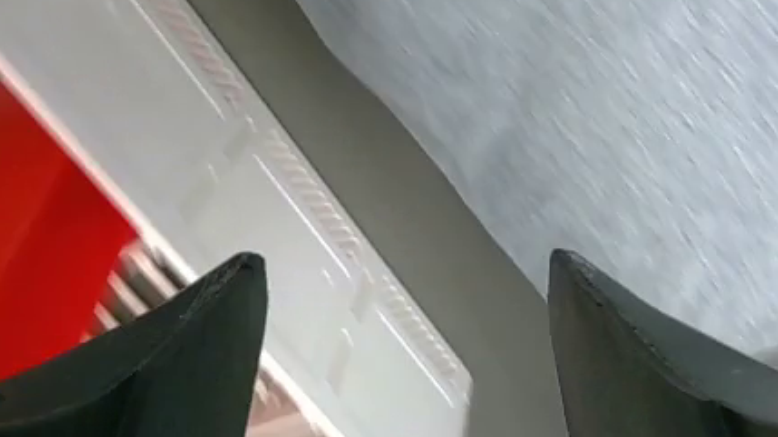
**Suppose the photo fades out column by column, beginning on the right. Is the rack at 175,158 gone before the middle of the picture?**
No.

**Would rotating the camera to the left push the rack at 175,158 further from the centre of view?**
No.

